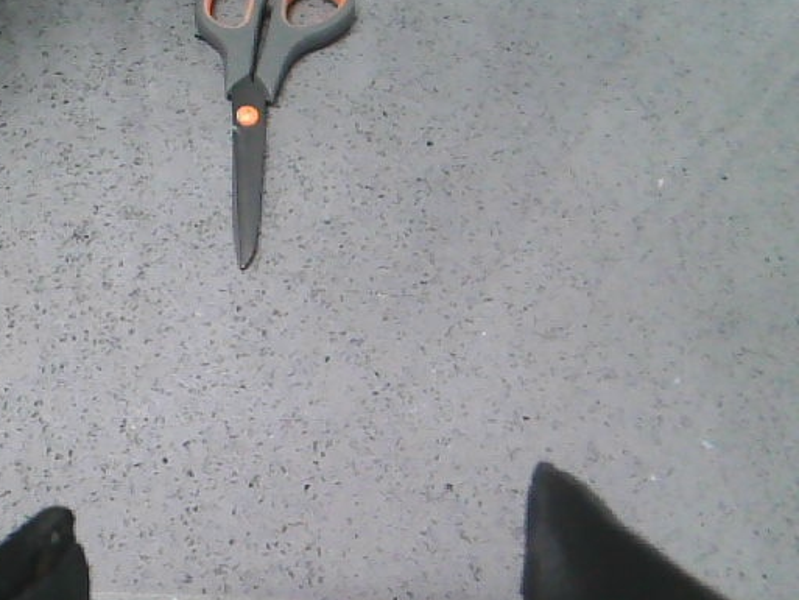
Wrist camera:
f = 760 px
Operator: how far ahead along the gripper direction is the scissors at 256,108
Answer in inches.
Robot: 10.8
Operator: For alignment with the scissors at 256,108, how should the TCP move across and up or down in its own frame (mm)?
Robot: left 24 and up 49
